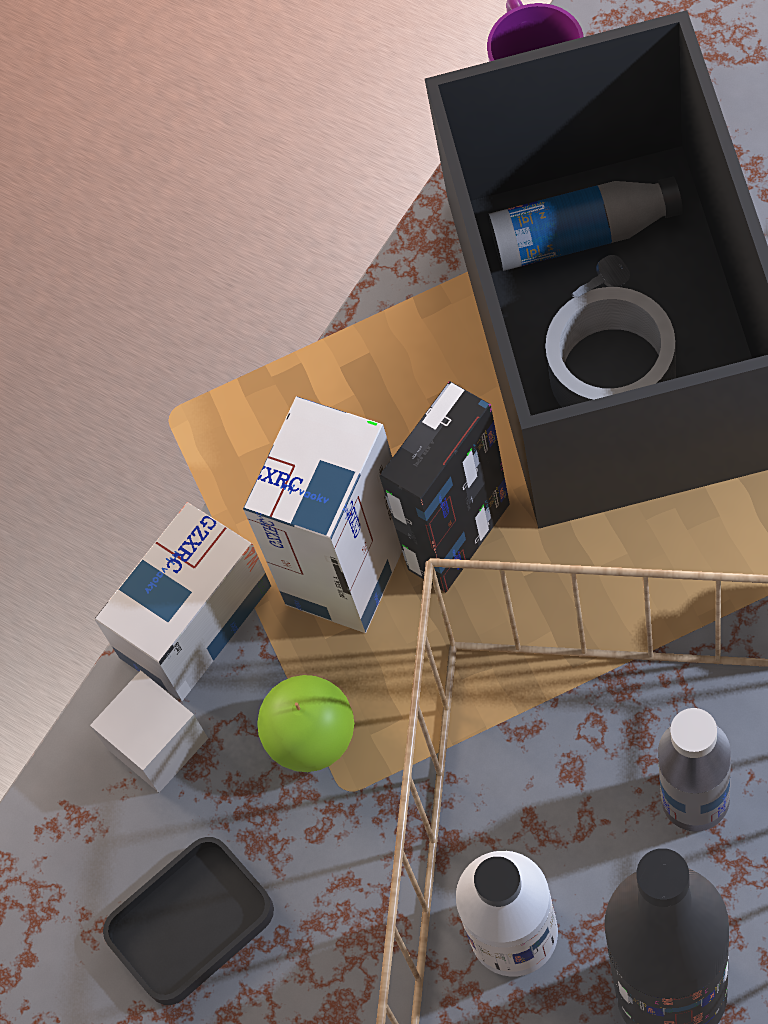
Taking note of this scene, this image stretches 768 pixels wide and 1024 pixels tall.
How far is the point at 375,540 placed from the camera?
5.592 ft

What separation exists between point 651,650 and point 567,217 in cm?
35.3

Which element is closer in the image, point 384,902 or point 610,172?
point 384,902

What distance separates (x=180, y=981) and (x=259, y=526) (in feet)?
1.072

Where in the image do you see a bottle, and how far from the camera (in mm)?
[668, 944], 1412 mm

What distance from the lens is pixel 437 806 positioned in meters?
1.692

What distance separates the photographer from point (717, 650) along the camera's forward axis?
1.690 m

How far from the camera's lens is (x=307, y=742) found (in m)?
1.671

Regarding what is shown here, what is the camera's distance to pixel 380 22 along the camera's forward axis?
3123mm

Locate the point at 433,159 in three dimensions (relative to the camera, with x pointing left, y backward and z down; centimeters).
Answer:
(-6.3, -302.6, -45.0)

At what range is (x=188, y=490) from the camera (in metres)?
2.877

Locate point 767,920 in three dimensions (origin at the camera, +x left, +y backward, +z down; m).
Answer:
(-0.265, -1.636, 0.282)

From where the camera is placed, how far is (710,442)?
1708 millimetres

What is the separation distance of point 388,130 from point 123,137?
13.78 inches

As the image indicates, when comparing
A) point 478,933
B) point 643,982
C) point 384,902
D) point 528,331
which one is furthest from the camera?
point 528,331

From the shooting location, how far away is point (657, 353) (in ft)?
5.975

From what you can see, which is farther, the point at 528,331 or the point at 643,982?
the point at 528,331

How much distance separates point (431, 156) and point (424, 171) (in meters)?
0.024
